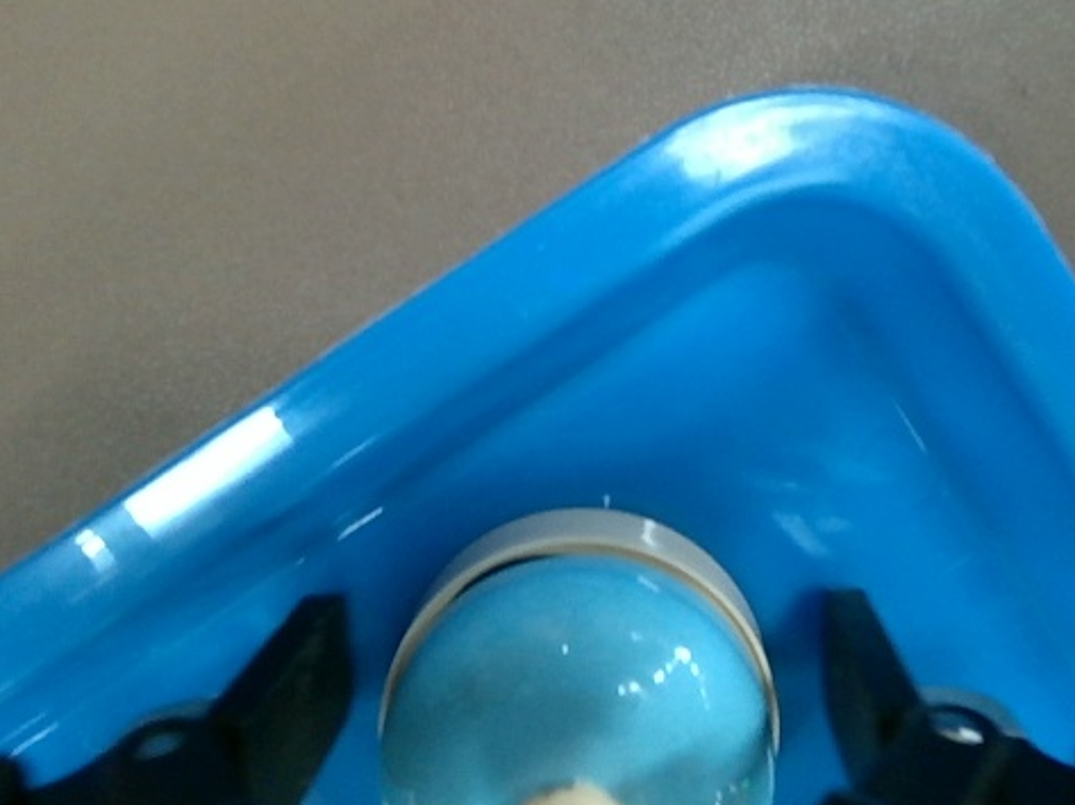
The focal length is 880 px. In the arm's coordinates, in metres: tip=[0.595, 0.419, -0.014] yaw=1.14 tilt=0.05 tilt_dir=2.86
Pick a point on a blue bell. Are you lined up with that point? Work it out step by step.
Blue bell: at (582, 687)
Where the gripper would land: (583, 615)
Error right in the picture ~ 0.003 m
Error up in the picture ~ 0.010 m (measured parallel to the ground, though from here the point appears below the landing spot)
Picture right, in the arm's axes = (cos(yaw), sin(yaw)) = (cos(1.14), sin(1.14)) = (0.418, 0.909)
Picture up, in the arm's axes = (-sin(yaw), cos(yaw)) = (-0.909, 0.418)
Move = error right * picture right + error up * picture up = 0.003 * (0.418, 0.909) + 0.010 * (-0.909, 0.418) = (-0.008, 0.007) m
Target = tip + move = (0.595, 0.419) + (-0.008, 0.007) = (0.587, 0.426) m
Distance to move = sqrt((-0.008)**2 + 0.007**2) = 0.011 m
Lined up (within 0.02 m)? 0.011 < 0.02, so yes
